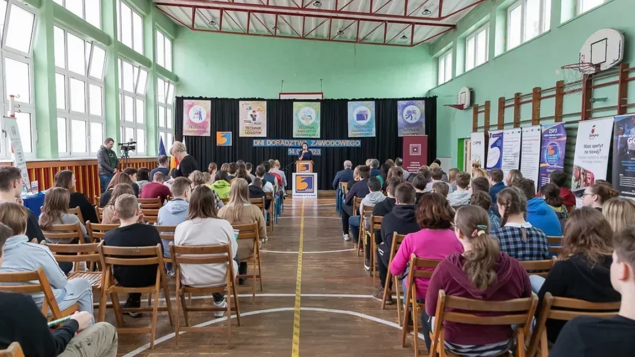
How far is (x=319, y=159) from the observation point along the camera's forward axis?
1414 centimetres

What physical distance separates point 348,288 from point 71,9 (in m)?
8.85

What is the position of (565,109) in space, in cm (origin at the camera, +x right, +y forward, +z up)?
(465, 702, 129)

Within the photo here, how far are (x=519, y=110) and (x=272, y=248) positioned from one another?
660cm

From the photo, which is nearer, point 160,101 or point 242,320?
point 242,320

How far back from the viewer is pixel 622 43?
219 inches

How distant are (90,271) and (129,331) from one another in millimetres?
1166

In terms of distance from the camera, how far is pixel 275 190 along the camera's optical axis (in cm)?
786

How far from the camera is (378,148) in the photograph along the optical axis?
554 inches

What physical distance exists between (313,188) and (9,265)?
9.65 meters

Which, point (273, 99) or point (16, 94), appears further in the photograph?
point (273, 99)

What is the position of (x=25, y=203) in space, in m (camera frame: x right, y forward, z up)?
(-4.11, 5.28, -0.35)

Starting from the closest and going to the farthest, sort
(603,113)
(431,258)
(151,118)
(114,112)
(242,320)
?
1. (431,258)
2. (242,320)
3. (603,113)
4. (114,112)
5. (151,118)

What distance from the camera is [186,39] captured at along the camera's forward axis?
14320 millimetres

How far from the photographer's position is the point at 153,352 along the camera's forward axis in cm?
271

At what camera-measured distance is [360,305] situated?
11.8 ft

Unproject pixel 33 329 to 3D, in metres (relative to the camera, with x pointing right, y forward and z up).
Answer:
(-1.11, 1.46, -0.59)

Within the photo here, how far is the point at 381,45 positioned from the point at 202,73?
22.7 feet

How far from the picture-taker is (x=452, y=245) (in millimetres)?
2635

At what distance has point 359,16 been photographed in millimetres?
10672

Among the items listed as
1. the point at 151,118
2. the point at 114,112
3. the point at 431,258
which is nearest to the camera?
the point at 431,258

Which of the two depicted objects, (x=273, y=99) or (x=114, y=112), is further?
(x=273, y=99)

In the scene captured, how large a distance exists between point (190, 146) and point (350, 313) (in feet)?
38.7
